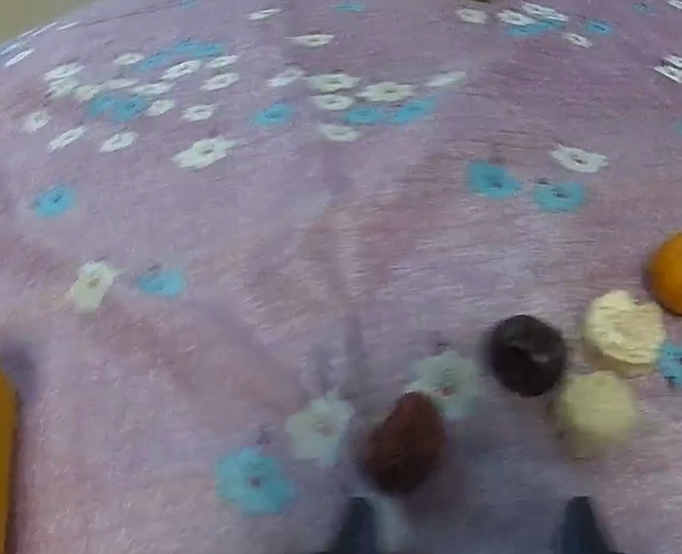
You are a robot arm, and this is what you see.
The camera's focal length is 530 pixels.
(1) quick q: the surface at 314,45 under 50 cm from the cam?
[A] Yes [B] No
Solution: A
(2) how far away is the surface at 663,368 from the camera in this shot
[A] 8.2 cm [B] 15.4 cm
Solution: B
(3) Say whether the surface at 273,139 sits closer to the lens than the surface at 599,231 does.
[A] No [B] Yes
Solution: A
